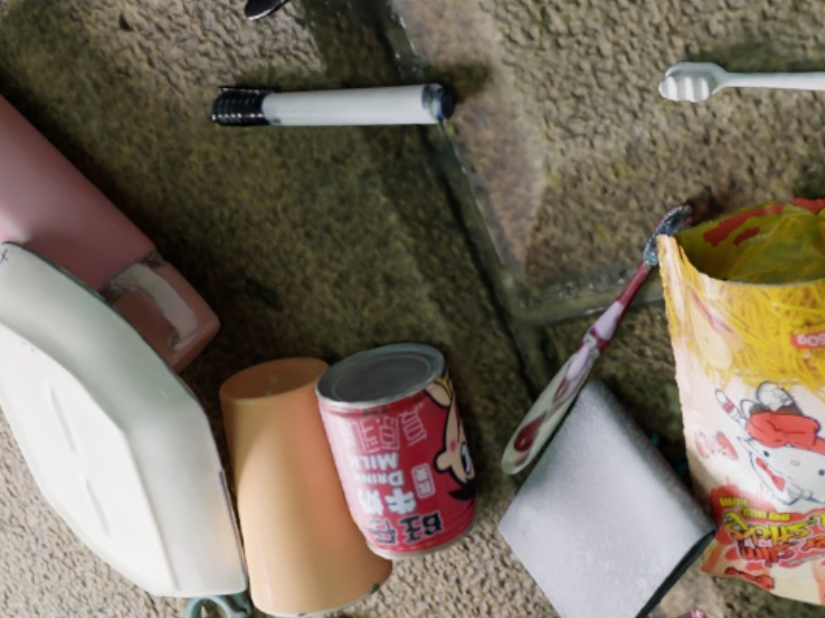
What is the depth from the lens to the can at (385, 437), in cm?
72.3
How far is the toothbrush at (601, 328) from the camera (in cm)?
68.1
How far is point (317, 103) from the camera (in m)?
0.663
